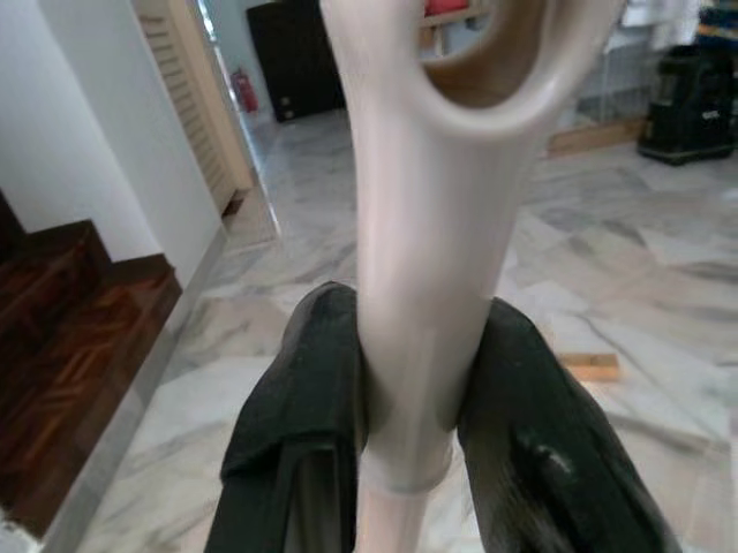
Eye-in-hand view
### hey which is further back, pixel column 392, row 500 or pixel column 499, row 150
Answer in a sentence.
Pixel column 392, row 500 is further away.

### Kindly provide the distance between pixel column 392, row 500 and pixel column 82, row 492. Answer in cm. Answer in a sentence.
That's roughly 112.0 cm.

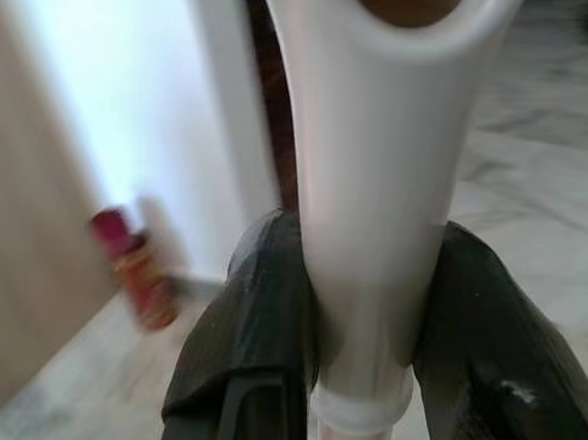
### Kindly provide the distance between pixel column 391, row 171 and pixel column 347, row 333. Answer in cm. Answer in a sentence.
That's roughly 3.0 cm.

